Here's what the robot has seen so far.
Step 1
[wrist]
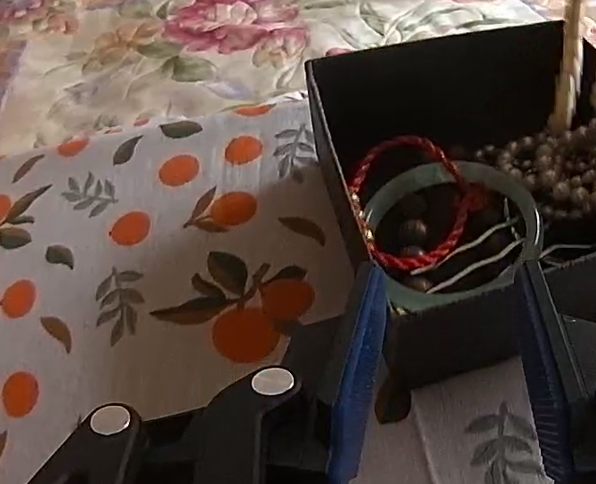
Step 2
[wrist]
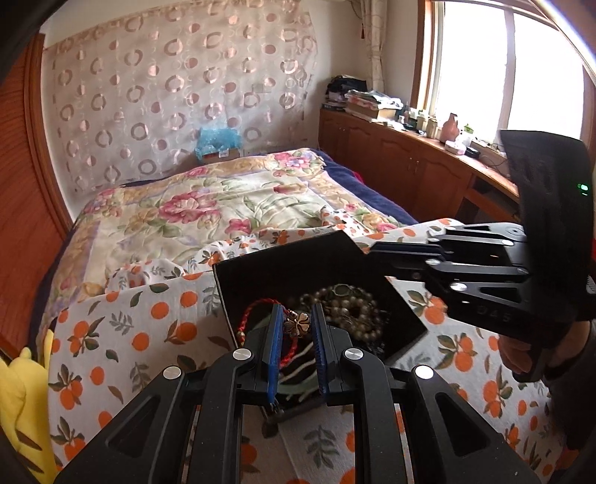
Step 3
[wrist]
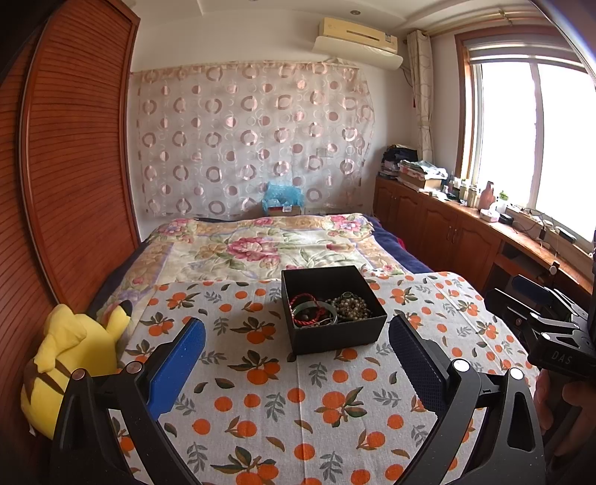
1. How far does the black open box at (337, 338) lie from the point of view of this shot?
28.2 cm
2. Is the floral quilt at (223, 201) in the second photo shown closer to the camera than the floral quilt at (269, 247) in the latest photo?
yes
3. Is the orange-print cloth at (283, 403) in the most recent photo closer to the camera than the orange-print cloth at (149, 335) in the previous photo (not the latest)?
no
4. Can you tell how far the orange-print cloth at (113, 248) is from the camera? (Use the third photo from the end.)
24.9 cm
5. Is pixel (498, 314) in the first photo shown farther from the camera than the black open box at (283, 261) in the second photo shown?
no
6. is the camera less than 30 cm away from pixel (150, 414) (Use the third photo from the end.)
yes
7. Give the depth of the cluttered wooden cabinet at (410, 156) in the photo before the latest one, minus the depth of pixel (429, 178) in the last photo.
-29.3 cm
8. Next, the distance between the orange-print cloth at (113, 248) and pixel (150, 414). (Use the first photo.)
8.5 cm
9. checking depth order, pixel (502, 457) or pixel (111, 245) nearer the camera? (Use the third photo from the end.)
pixel (502, 457)
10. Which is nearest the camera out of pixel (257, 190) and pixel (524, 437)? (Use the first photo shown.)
pixel (524, 437)
